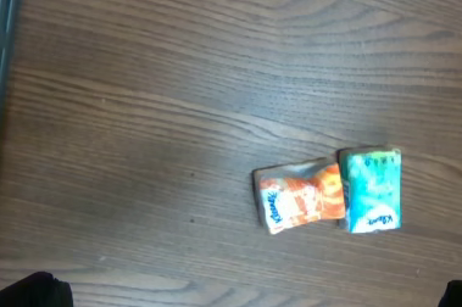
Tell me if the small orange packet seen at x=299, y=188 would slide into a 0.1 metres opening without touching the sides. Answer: Yes
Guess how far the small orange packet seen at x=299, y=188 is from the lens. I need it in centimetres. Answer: 34.1 centimetres
